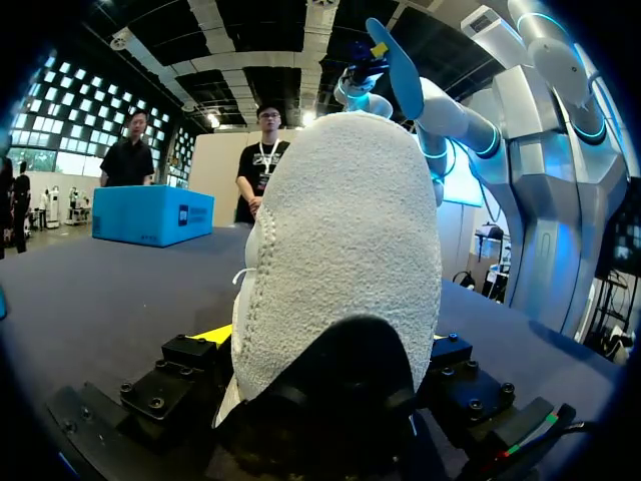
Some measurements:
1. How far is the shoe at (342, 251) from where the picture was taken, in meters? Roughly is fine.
Roughly 0.06 m.
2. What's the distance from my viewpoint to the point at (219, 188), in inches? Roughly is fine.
Approximately 94 in.
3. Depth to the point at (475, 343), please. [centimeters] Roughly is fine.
I'd estimate 15 cm.
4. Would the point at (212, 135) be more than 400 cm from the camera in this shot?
no
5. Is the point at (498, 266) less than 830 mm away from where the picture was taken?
no
